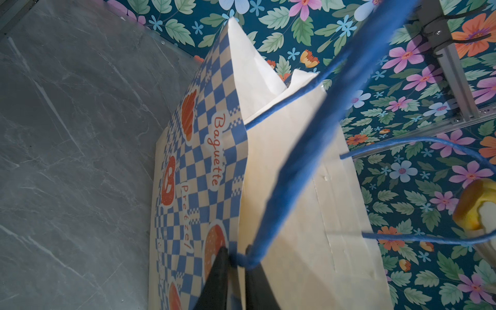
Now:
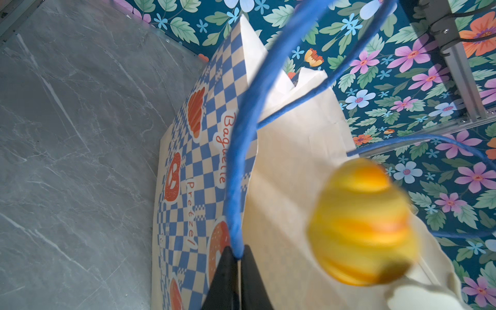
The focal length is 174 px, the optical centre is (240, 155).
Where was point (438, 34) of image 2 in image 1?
[431, 35]
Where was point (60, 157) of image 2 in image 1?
[53, 162]
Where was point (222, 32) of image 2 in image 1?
[217, 34]
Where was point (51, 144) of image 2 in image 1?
[44, 149]
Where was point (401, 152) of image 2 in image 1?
[396, 151]
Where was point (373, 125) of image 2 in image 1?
[369, 125]
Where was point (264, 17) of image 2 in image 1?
[259, 19]
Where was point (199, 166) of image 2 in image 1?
[192, 169]
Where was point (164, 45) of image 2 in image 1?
[159, 47]
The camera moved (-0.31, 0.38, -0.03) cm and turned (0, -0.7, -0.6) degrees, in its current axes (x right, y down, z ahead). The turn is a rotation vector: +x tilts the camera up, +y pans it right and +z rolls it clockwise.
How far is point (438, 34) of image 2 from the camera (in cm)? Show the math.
Same point in image 1: (431, 35)
Lens distortion: small, but non-square pixels can throw off triangulation
Depth ≈ 36.5 cm
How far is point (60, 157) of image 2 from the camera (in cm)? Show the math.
Same point in image 1: (53, 162)
Lens distortion: small
Corrected for the turn = (53, 162) rotated by (0, 0.7, 0.6) degrees = (57, 160)
Parallax in x = 57 - 60 = -3 px, too small to triangulate
Depth ≈ 26.4 cm
